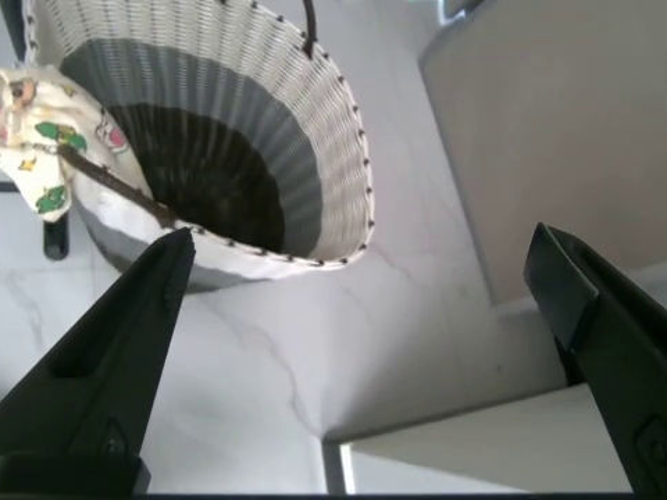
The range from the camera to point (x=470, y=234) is 1.278 meters.
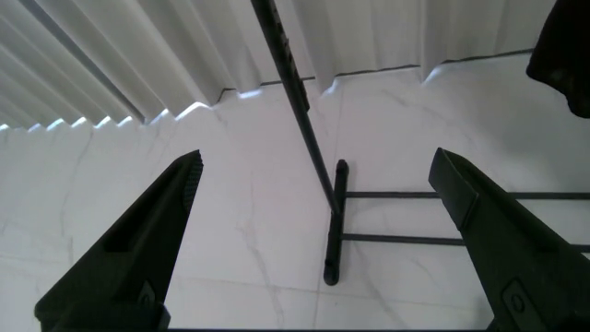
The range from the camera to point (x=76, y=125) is 1.703 meters.
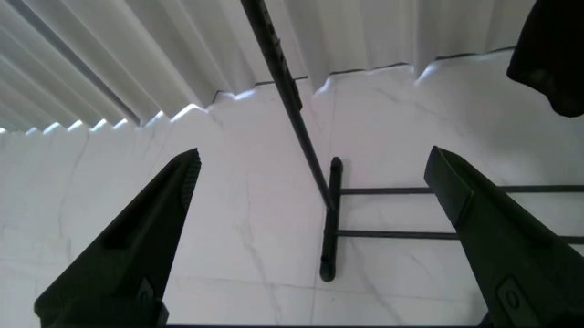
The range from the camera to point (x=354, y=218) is 0.910 meters.
